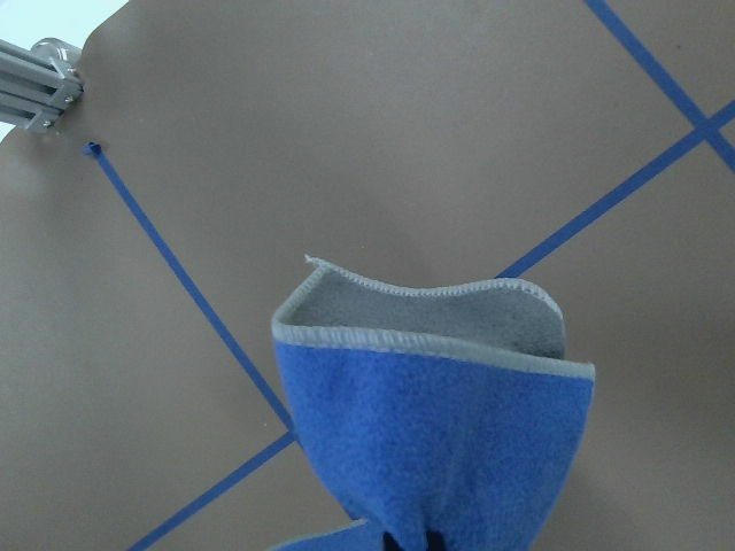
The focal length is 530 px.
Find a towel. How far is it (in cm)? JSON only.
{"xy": [384, 416], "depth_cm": 15.7}
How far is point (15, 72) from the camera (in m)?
0.43
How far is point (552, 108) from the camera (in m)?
0.39
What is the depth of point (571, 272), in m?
0.39
